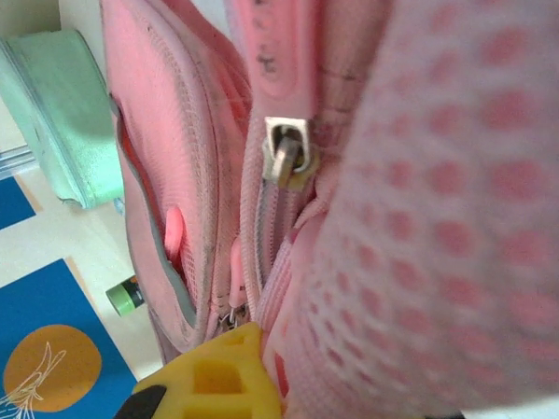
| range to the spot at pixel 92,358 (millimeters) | 743 |
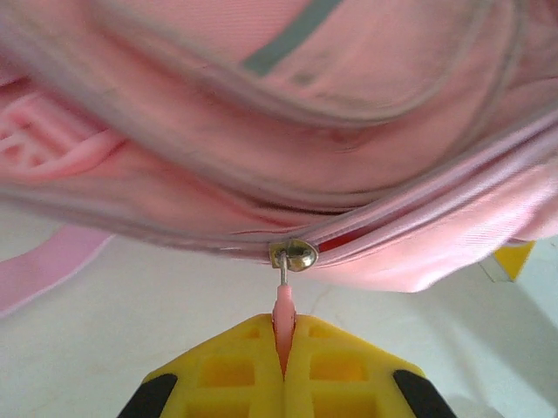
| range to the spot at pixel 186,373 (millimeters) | 64 |
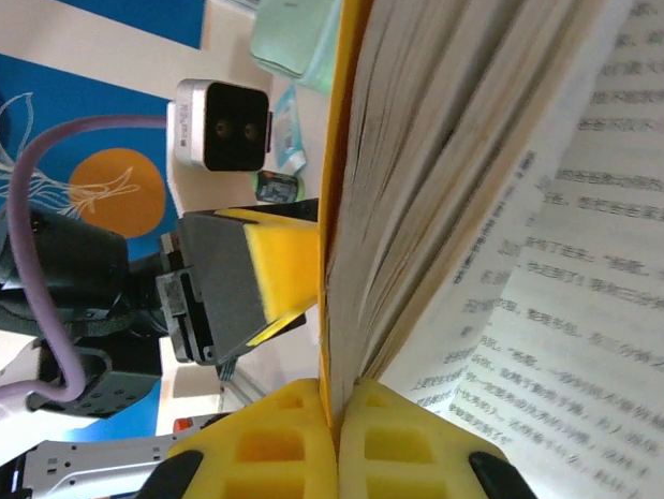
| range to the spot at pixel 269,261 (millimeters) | 141 |
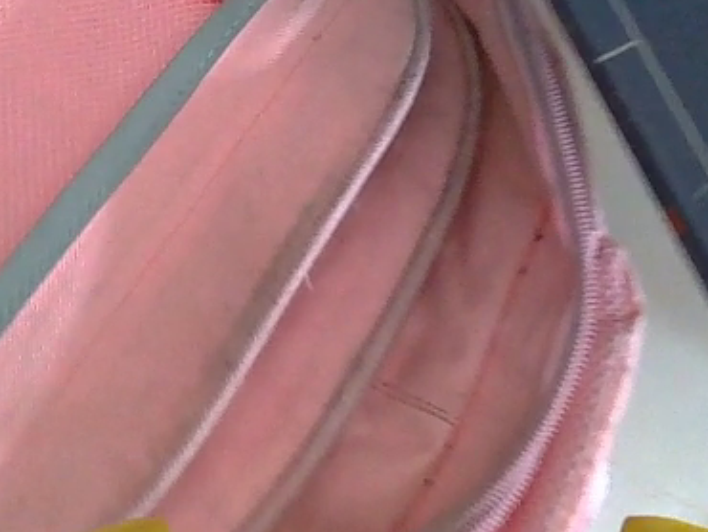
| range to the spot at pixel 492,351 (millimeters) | 207 |
